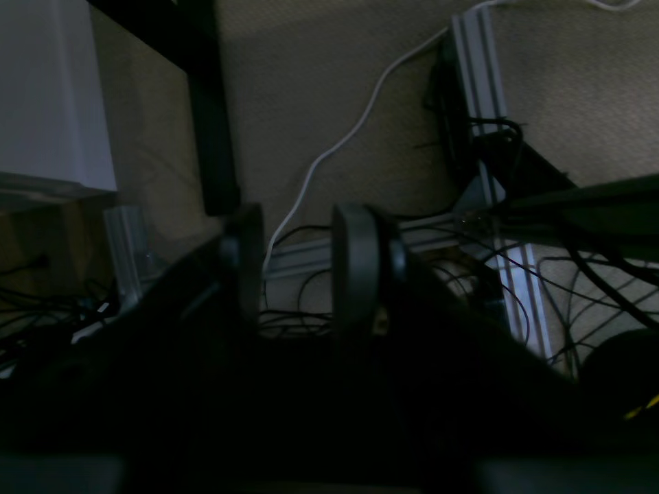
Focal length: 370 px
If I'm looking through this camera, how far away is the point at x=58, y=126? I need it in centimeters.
75.7 centimeters
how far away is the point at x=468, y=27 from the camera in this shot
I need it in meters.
0.696 meters
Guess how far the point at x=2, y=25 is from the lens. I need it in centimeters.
64.5 centimeters
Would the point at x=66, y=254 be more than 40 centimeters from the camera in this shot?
yes
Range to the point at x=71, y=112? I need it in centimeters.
79.3 centimeters
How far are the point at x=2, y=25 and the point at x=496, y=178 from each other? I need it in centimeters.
92.7 centimeters
